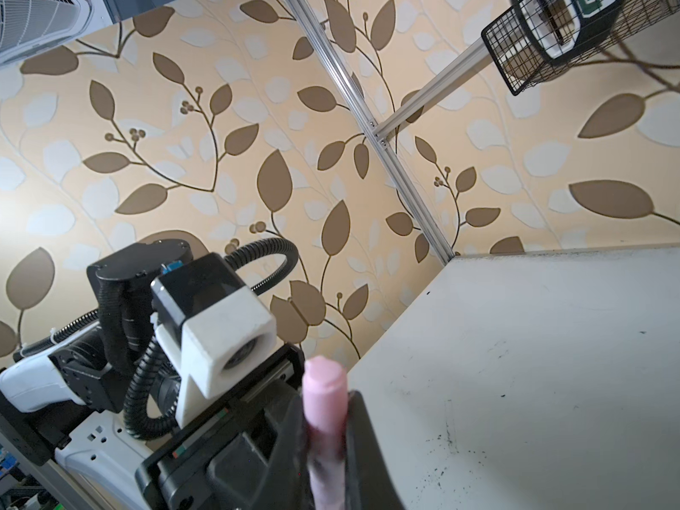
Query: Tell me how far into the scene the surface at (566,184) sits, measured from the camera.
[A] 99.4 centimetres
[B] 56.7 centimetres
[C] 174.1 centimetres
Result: [B]
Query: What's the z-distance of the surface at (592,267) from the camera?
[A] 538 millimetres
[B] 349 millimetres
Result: [A]
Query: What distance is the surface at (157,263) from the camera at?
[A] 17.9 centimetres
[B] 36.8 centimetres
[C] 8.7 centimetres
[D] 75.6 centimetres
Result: [A]
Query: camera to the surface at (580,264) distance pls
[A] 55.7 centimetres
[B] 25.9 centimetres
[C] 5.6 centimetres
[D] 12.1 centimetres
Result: [A]
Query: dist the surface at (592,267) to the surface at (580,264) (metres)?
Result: 0.020 metres
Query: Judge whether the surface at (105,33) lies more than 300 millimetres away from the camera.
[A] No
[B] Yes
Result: [B]
